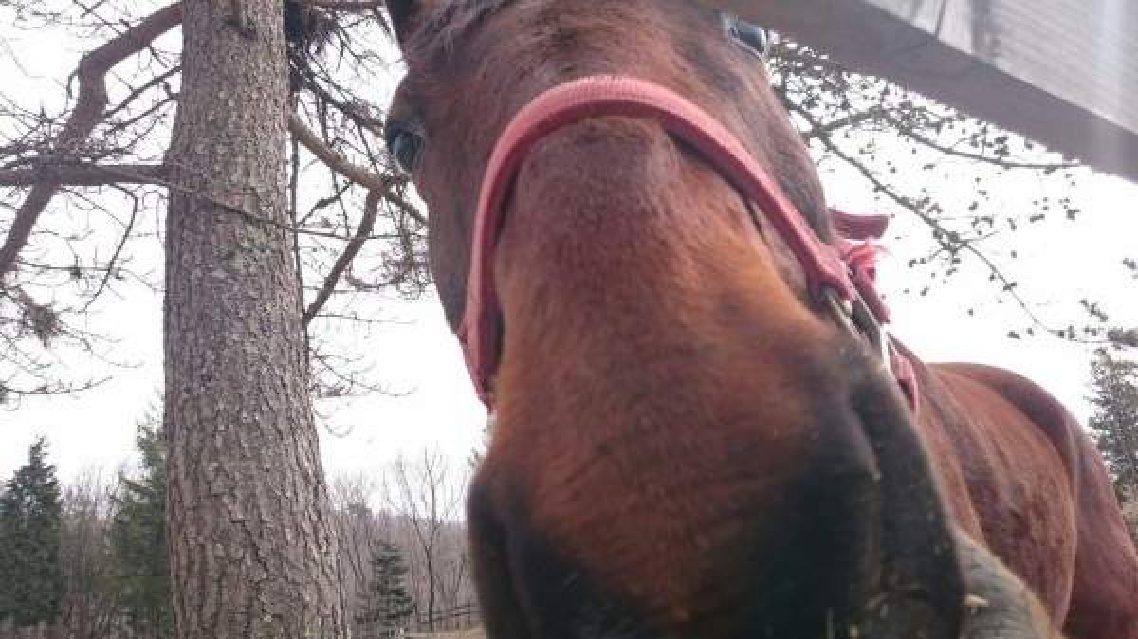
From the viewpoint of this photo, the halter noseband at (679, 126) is 19.3 inches away.
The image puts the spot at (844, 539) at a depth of 14.6 inches.
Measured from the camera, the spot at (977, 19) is 19.6 inches away.
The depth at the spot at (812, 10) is 18.9 inches.
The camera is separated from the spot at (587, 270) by 16.8 inches.
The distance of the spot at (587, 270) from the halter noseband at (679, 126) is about 3.8 inches.
